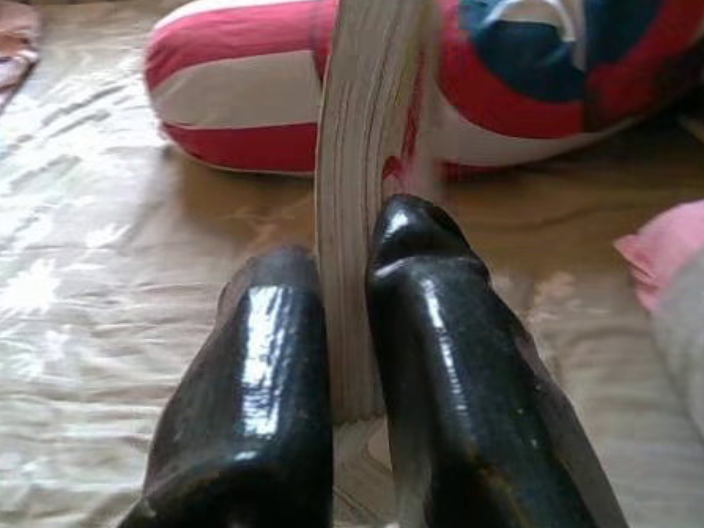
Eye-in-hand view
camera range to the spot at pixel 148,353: 60.0 cm
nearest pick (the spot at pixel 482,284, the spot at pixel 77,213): The spot at pixel 482,284
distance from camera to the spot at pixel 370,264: 8.1 cm
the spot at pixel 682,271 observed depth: 52.3 cm
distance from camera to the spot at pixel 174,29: 75.7 cm
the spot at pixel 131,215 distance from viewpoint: 78.3 cm
